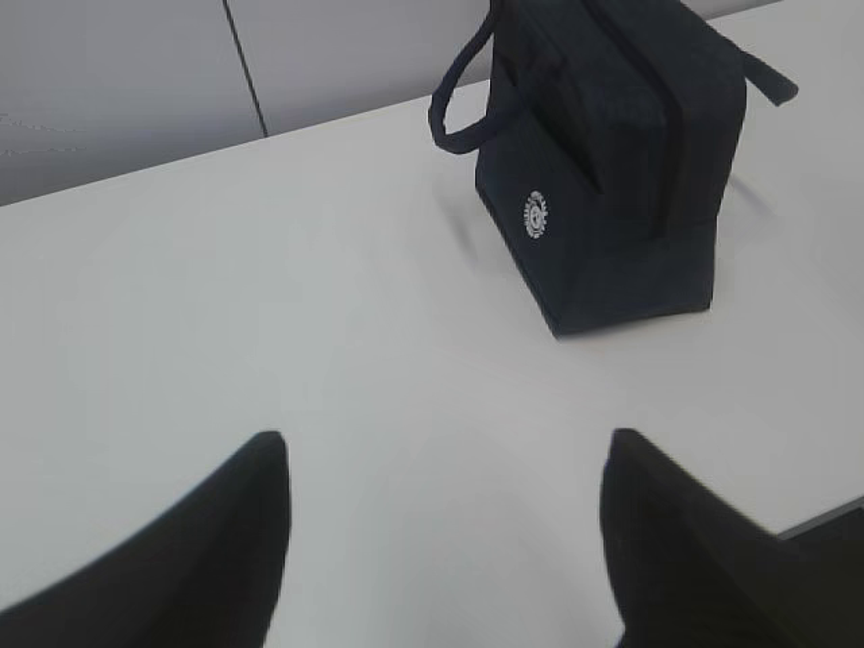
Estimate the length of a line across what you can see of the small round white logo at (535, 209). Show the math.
True size ≈ 3.1 cm
Edge pixels: (535, 191), (535, 238)
Apparent size = 238 − 191 = 47 px
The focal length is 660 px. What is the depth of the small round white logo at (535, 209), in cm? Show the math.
Depth = focal length × true size ÷ apparent size = 660 × 3.1 ÷ 47 = 43.5 cm
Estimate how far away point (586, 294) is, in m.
0.40
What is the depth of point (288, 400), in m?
0.44
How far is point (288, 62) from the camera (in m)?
0.62
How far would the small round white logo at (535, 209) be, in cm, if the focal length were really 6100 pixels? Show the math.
Depth = focal length × true size ÷ apparent size = 6100 × 3.1 ÷ 47 = 402.3 cm
